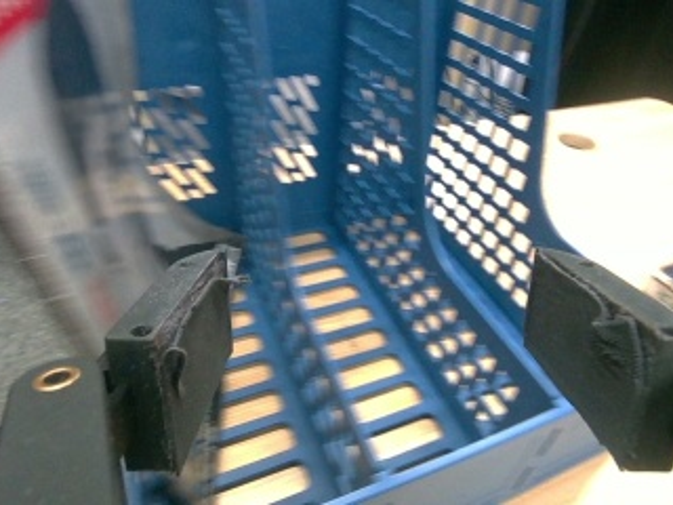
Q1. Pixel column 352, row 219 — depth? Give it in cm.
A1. 36.5

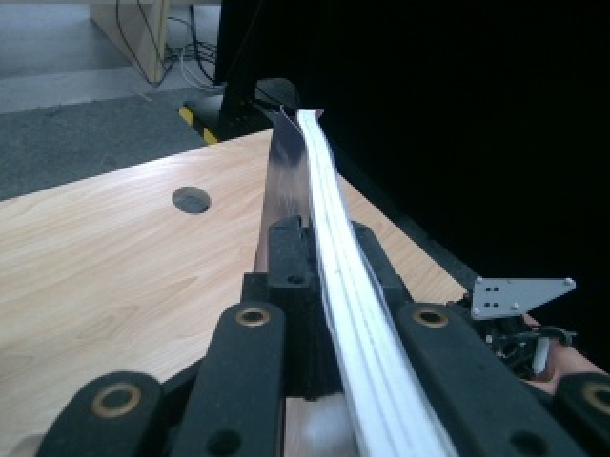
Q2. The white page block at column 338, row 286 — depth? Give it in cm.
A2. 7.6

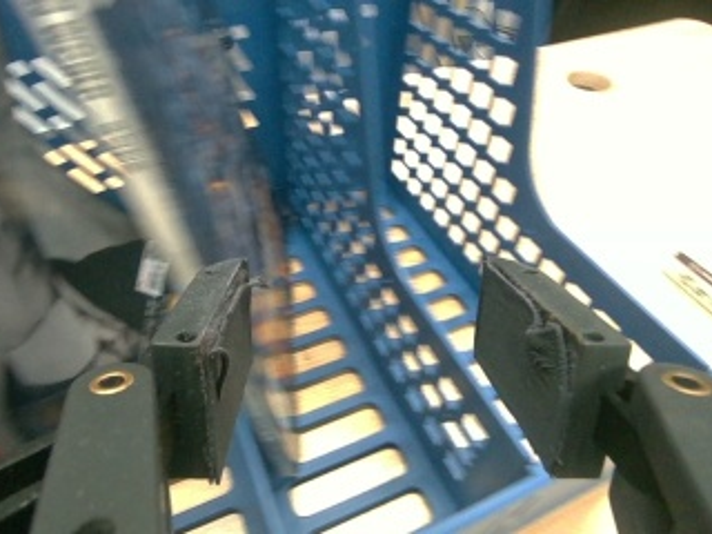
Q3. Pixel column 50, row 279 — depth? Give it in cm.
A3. 21.5

